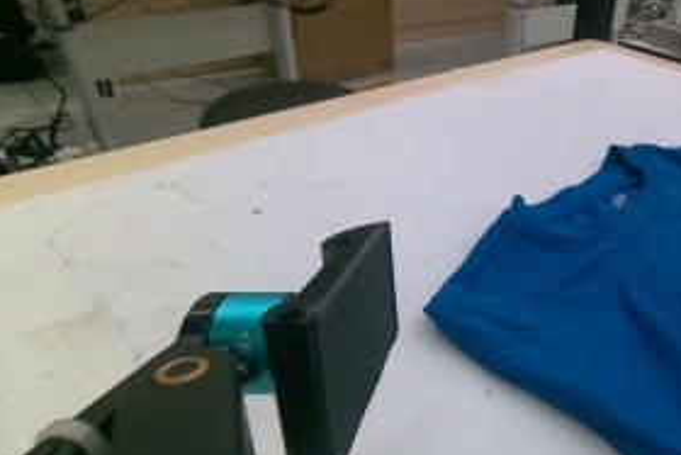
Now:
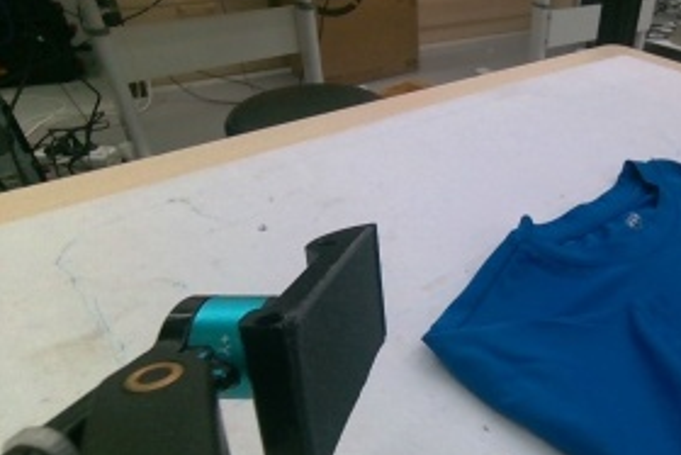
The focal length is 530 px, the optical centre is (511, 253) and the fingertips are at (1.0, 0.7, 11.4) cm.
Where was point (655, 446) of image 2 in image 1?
[650, 401]
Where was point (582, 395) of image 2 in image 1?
[579, 358]
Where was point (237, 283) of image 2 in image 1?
[237, 265]
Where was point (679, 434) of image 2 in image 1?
[673, 390]
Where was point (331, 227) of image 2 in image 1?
[325, 210]
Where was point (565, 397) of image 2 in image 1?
[563, 360]
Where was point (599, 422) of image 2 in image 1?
[597, 381]
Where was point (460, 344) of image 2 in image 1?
[460, 314]
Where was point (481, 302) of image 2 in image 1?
[478, 276]
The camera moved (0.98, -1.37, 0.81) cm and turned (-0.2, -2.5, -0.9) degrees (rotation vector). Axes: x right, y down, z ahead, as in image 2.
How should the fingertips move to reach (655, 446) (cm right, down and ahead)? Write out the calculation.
In image 1: (650, 401)
Lens distortion: small
Corrected for the turn = (650, 401) rotated by (0.2, 2.5, 0.9) degrees = (672, 403)
Disparity in y = 403 - 446 = -43 px
Pixels from centre = 403 - 253 = 150 px
Depth = (focal length × move down - pixels from centre × move ahead) / disparity = (530 × (-1.37) - 150 × 0.81) / (-43) = (-726.1 - 121.5) / (-43) = -847.6 / (-43) = 19.7 cm
Right of the camera = (x - centre x) × depth / focal length = (655 - 511) × 19.7 / 530 = 5.4 cm
Down from the camera = (y - centre y) × depth / focal length = (446 - 253) × 19.7 / 530 = 7.2 cm
From the fingertips = (right, down, depth) - fingertips = (5.4, 7.2, 19.7) - (1.0, 0.7, 11.4) = (4.4, 6.5, 8.3) cm
Would the fingertips close on that exact spot? no
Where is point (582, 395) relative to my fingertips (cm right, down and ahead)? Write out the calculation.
In image 1: (579, 358)
Lens distortion: small
Corrected for the turn = (579, 358) rotated by (0.2, 2.5, 0.9) degrees = (601, 358)
Disparity in y = 358 - 395 = -37 px
Pixels from centre = 358 - 253 = 105 px
Depth = (focal length × move down - pixels from centre × move ahead) / disparity = (530 × (-1.37) - 105 × 0.81) / (-37) = (-726.1 - 85.05) / (-37) = -811.15 / (-37) = 21.9 cm
Right of the camera = (x - centre x) × depth / focal length = (582 - 511) × 21.9 / 530 = 2.9 cm
Down from the camera = (y - centre y) × depth / focal length = (395 - 253) × 21.9 / 530 = 5.9 cm
From the fingertips = (right, down, depth) - fingertips = (2.9, 5.9, 21.9) - (1.0, 0.7, 11.4) = (1.9, 5.2, 10.5) cm
Would the fingertips close on that exact spot? no
